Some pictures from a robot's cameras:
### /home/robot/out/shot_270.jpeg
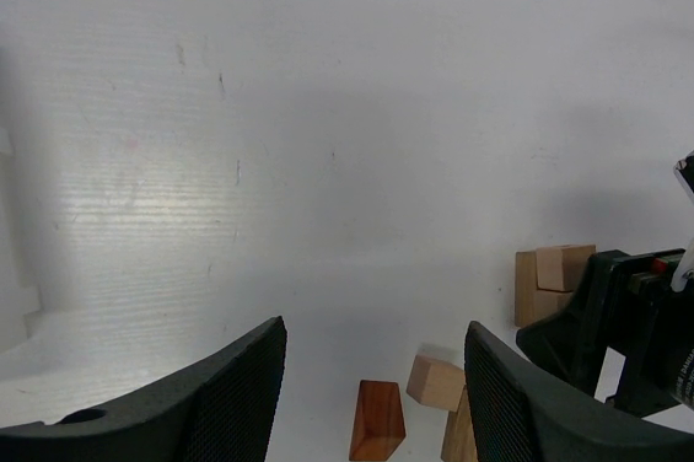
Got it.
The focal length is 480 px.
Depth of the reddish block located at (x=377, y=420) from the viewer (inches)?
13.0
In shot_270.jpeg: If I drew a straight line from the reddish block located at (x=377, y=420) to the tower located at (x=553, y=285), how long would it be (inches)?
6.1
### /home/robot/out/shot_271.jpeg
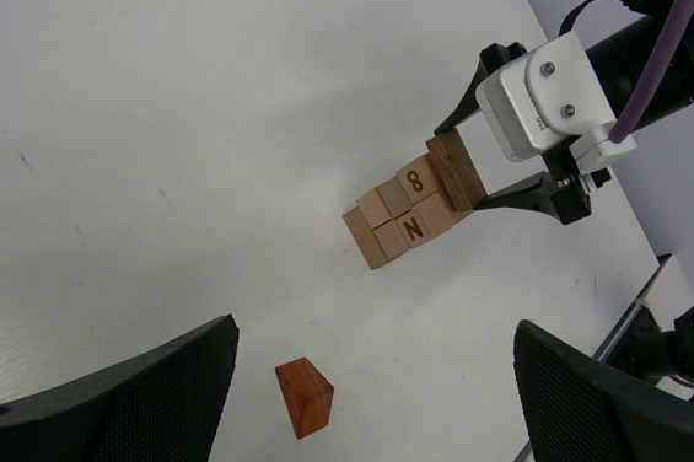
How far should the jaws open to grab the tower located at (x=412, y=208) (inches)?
2.4
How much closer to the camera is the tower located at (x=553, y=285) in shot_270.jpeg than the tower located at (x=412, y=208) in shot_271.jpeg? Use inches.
2.3
